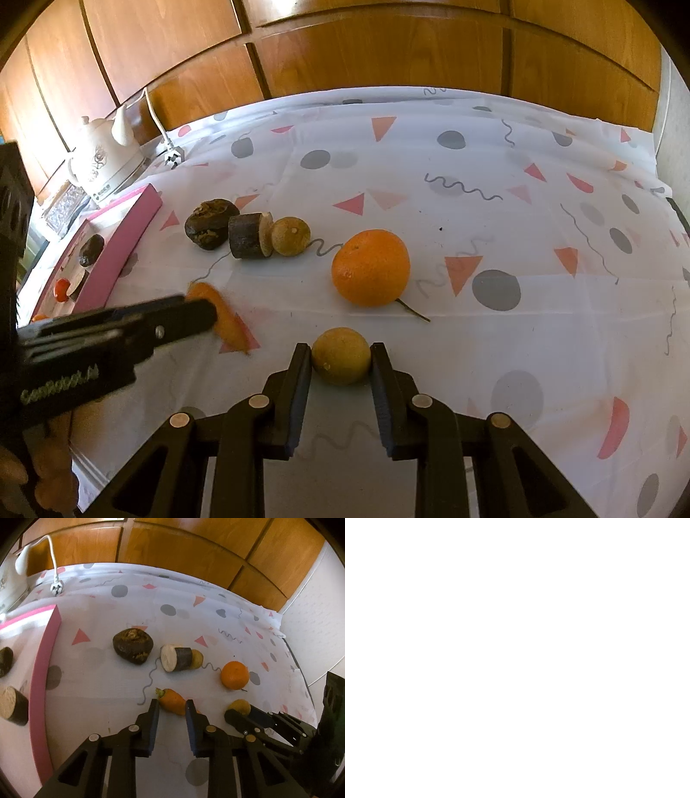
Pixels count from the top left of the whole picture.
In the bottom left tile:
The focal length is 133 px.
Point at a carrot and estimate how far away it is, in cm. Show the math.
Position in the image: (171, 701)
Edge pixels: (167, 711), (174, 690)
Span in pixels = √((174 − 167)² + (711 − 690)²) = 22 px
Actual span ≈ 2.2 cm
Distance = focal length × actual span ÷ span in pixels = 133 × 2.2 ÷ 22 = 13.3 cm
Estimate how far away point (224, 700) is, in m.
0.162
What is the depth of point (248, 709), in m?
0.140
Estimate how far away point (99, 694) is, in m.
0.115
